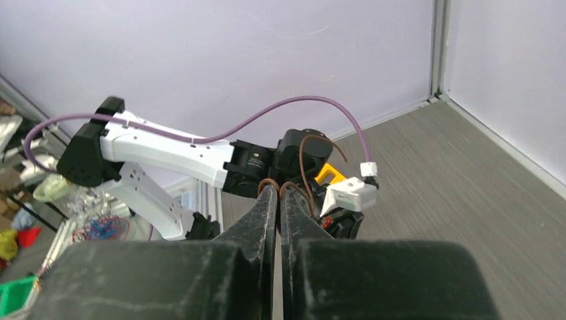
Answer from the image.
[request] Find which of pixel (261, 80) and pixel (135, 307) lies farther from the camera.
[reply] pixel (261, 80)
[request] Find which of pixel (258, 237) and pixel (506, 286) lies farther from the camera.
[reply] pixel (506, 286)
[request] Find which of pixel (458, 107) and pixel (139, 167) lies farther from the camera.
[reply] pixel (458, 107)
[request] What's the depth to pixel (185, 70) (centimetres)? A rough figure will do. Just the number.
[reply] 72
